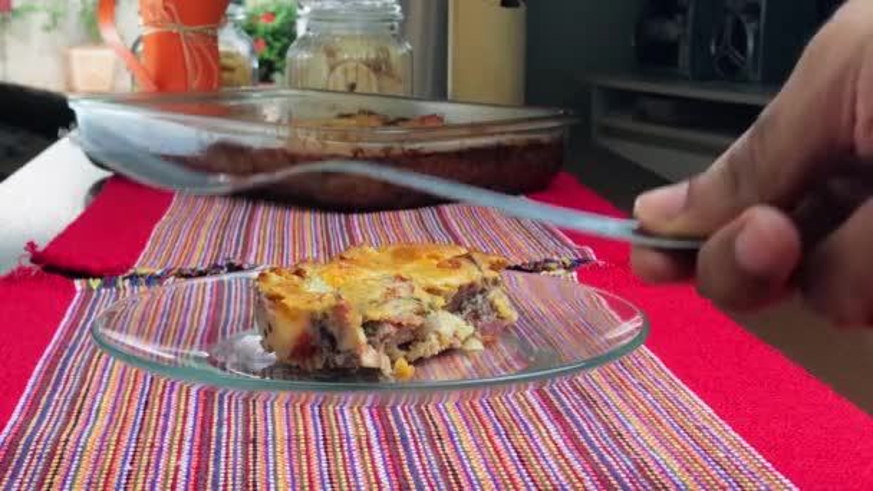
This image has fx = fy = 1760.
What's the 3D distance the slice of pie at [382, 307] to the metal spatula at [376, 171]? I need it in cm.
5.9 cm
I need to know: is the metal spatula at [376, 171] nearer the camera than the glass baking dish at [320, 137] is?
yes
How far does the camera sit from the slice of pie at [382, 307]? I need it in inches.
24.3 in
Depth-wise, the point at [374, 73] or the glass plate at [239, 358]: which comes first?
the glass plate at [239, 358]
